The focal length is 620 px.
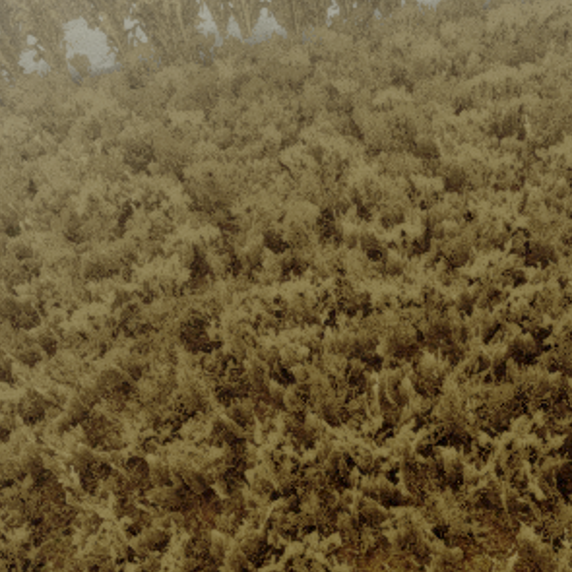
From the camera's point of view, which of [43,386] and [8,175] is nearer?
[43,386]

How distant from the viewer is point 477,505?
4775 millimetres

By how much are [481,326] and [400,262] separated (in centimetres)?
119

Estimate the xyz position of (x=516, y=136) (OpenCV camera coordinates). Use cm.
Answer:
(298, -193, 755)

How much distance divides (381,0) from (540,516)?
993 centimetres

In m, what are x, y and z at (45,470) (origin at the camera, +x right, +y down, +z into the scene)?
(-2.06, 1.57, 5.89)

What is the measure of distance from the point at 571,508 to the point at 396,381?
1861 mm

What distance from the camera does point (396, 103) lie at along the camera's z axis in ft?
27.8

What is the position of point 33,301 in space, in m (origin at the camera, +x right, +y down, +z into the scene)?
(-2.75, 0.13, 7.30)

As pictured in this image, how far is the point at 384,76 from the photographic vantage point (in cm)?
913

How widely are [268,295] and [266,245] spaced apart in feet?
4.76

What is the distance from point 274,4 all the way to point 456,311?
7.48 metres

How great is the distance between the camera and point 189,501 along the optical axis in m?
5.36

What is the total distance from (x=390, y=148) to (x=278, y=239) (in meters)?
2.13

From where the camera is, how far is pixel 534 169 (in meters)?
6.84

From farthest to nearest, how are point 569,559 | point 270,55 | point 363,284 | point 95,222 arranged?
point 270,55 → point 95,222 → point 363,284 → point 569,559

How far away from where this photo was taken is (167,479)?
17.8ft

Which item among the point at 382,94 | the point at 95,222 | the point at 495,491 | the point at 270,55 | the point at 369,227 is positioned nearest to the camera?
the point at 495,491

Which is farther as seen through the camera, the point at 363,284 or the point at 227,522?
the point at 363,284

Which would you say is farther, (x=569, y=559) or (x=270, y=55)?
(x=270, y=55)

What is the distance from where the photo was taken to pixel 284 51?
32.9 feet

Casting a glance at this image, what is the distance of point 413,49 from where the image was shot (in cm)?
905

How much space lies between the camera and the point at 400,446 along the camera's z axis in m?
4.87
